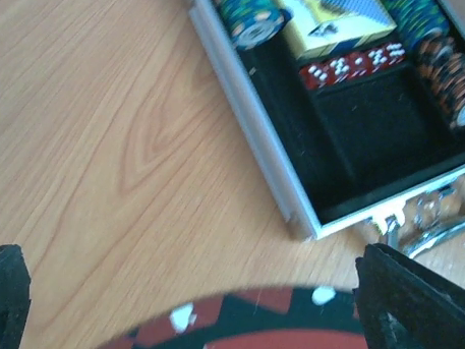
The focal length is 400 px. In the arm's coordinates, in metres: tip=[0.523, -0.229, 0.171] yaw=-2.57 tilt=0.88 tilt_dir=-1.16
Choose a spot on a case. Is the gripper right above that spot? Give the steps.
Case: pixel (354, 151)
Going straight down, the gripper lands at: (142, 291)
Offset right in the image ≈ 0.150 m
Offset up in the image ≈ 0.094 m
Image right, in the arm's axes = (cos(yaw), sin(yaw)) = (cos(-2.57), sin(-2.57)) = (-0.841, -0.541)
Image up, in the arm's axes = (-sin(yaw), cos(yaw)) = (0.541, -0.841)
Move = offset right × image right + offset up × image up = 0.150 × (-0.841, -0.541) + 0.094 × (0.541, -0.841) = (-0.075, -0.160) m
Target = tip + move = (0.523, -0.229) + (-0.075, -0.160) = (0.448, -0.389) m
Distance to move = √((-0.075)² + (-0.160)²) = 0.177 m
Lined up (within 0.02 m)? 0.177 ≥ 0.02, so no
